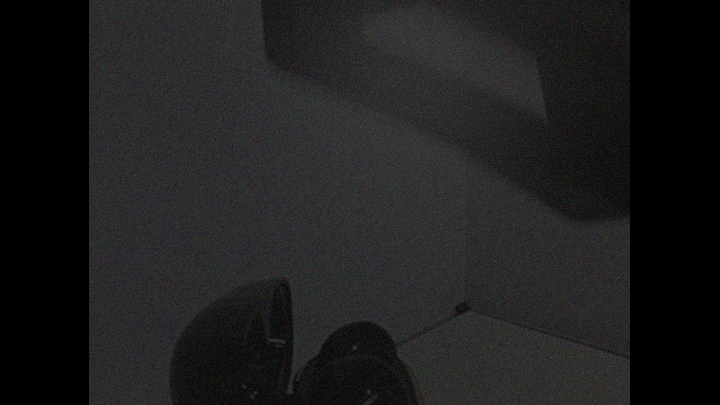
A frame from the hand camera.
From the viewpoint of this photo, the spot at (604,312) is 30.8 in away.
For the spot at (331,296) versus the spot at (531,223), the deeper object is the spot at (531,223).
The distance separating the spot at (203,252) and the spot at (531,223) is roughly 22.6 in.
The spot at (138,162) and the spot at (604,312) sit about 29.8 in from each other.
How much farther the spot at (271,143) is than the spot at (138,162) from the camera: 4.7 in.
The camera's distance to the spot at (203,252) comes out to 23.5 in.
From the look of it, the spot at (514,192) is 35.1 in from the camera.
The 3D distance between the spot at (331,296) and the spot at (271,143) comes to 10.1 in.
